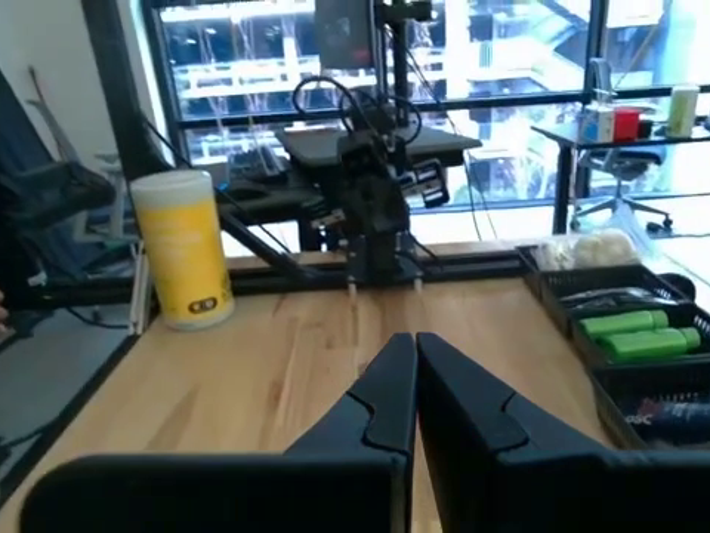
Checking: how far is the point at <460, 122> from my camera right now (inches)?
It's roughly 140.1in from the lens.
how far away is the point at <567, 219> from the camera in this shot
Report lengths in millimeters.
That's 2702mm.
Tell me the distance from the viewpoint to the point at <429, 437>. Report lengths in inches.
Close to 3.5in.
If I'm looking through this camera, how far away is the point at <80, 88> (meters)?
Somewhere near 3.197m.
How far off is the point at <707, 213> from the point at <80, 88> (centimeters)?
The distance is about 442.6cm.
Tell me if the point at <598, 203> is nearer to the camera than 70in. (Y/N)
N
